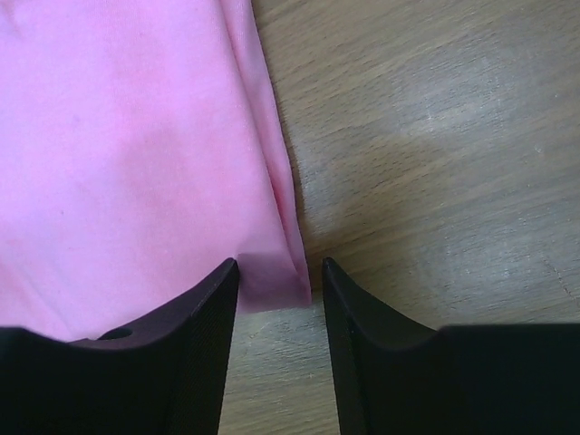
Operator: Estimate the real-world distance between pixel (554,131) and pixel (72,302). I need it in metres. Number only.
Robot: 0.233
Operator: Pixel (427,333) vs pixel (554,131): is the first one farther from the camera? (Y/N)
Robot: N.
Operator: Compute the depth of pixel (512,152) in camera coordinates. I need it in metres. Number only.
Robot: 0.128
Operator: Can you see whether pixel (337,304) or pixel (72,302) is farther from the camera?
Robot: pixel (72,302)
